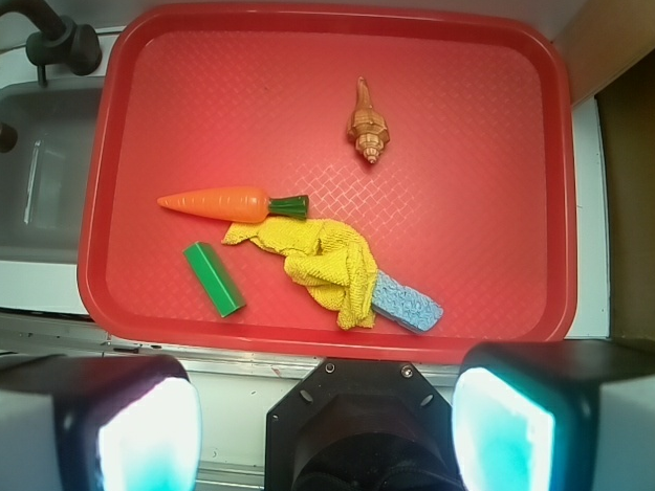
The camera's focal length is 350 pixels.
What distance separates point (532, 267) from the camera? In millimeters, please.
Roughly 300 millimeters.

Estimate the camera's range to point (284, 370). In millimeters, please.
Roughly 289 millimeters.

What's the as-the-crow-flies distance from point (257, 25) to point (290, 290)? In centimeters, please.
Roughly 24.8 centimeters.

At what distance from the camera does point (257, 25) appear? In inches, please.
Roughly 12.4 inches.

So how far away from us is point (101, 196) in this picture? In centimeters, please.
Roughly 29.1 centimeters.

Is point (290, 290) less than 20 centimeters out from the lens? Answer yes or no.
No.

